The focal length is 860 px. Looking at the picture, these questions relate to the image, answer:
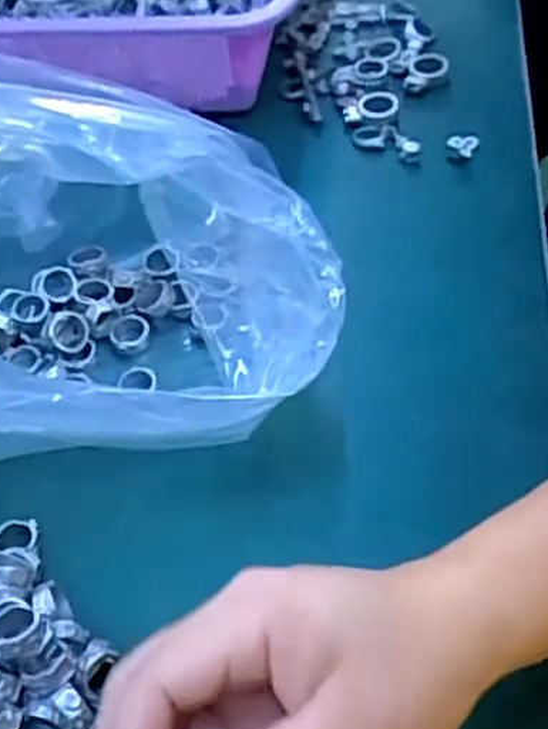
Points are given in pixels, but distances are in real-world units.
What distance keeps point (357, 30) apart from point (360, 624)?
509 mm

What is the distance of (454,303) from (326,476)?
13.6 cm

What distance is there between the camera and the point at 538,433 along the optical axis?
1.405 ft

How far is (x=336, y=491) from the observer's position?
41.9 cm

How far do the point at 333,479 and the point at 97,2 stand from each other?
413 mm

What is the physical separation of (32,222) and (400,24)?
29.4cm

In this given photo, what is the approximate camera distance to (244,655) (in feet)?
0.75

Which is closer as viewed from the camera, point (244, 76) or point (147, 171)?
point (147, 171)

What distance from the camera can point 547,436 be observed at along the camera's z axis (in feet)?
1.40

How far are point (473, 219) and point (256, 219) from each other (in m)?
0.18

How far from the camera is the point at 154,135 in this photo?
388 mm

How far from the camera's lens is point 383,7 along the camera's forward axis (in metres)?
0.65

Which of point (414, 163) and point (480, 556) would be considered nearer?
point (480, 556)

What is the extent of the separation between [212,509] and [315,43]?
37.5 cm

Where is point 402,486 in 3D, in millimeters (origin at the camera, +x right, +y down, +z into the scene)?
(62, 60, 423)

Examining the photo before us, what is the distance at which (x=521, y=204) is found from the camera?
1.752 ft

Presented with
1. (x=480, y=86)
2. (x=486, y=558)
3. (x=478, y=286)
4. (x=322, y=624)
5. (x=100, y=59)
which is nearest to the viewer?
(x=322, y=624)

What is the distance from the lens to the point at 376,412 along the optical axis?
444 millimetres

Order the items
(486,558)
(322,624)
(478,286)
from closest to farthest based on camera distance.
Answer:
1. (322,624)
2. (486,558)
3. (478,286)

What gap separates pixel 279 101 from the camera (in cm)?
59.7

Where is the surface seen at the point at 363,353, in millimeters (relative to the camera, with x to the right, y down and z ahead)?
(47, -4, 471)

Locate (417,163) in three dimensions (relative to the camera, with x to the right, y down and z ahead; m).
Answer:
(0.085, -0.119, 0.550)

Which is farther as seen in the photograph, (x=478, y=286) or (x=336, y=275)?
(x=478, y=286)
